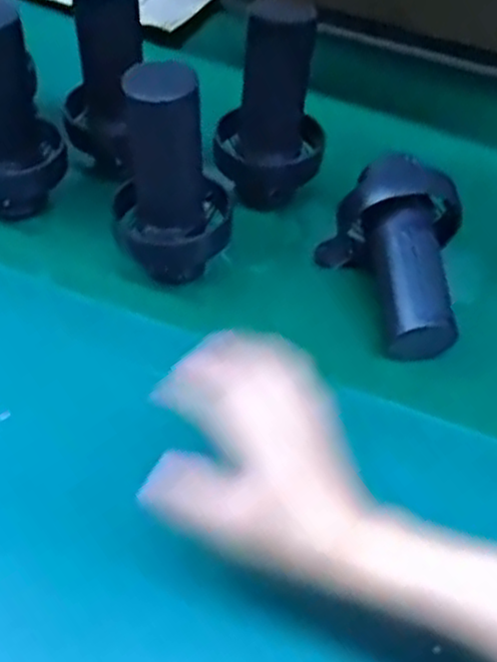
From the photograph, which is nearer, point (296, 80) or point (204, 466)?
point (204, 466)

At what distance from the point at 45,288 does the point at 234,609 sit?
314 mm

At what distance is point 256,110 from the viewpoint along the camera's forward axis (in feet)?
2.153

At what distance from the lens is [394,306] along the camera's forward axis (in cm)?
58.8

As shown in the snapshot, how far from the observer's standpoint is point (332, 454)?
399 millimetres

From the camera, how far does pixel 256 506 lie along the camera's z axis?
376 millimetres

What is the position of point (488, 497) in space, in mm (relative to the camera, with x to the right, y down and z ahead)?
(175, 122, 534)

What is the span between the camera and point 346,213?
0.644m

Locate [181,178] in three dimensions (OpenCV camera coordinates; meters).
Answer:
(-0.050, -0.110, 0.565)

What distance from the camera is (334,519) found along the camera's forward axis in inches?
14.65

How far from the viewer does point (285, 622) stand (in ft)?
1.436

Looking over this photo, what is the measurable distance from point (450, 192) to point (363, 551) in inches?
13.66

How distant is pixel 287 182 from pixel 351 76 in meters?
0.269

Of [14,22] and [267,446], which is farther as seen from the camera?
[14,22]

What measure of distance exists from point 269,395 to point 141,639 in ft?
0.568

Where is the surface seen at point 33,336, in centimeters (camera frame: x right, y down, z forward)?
(-16.9, 0.5, 57.8)

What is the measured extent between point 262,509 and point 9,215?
1.376 feet

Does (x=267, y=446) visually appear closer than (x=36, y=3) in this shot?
Yes

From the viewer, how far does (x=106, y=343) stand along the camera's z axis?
23.13 inches

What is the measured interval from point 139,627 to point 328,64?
2.191 ft

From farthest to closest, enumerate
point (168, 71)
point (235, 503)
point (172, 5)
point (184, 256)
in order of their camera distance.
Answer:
point (172, 5) → point (184, 256) → point (168, 71) → point (235, 503)

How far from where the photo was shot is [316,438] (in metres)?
0.397

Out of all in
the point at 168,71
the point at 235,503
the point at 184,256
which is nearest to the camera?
the point at 235,503
